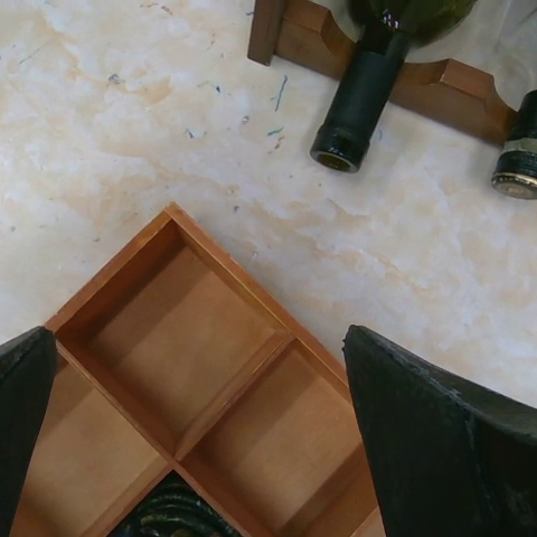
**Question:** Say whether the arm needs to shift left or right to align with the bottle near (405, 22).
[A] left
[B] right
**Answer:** B

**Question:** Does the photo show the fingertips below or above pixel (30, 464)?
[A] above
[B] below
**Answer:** A

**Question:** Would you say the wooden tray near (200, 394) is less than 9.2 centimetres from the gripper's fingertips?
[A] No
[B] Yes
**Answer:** A

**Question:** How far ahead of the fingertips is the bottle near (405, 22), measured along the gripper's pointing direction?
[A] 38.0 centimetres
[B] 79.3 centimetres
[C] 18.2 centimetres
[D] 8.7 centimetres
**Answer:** C

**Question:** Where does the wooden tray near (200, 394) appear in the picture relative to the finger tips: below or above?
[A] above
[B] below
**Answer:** B

